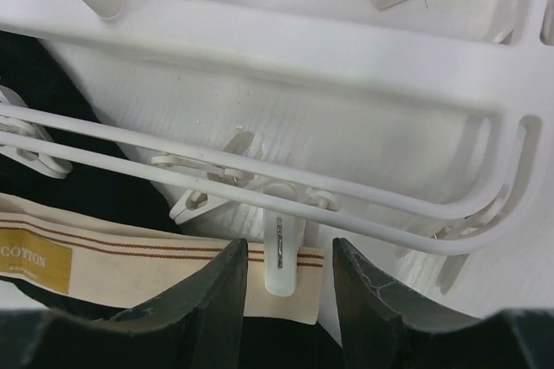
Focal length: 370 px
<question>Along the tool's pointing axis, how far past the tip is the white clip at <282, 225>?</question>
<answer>0.011 m</answer>
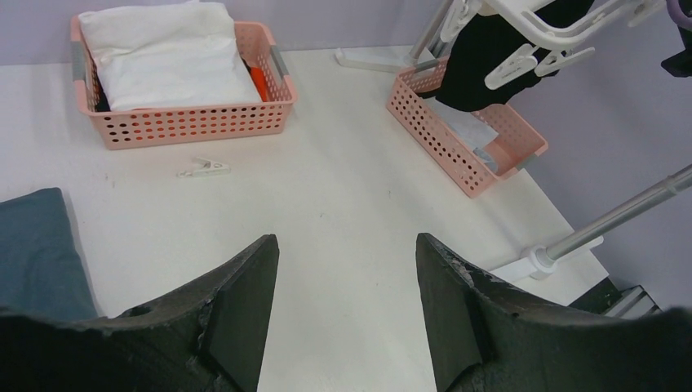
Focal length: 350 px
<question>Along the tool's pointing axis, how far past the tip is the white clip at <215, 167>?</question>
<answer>0.299 m</answer>
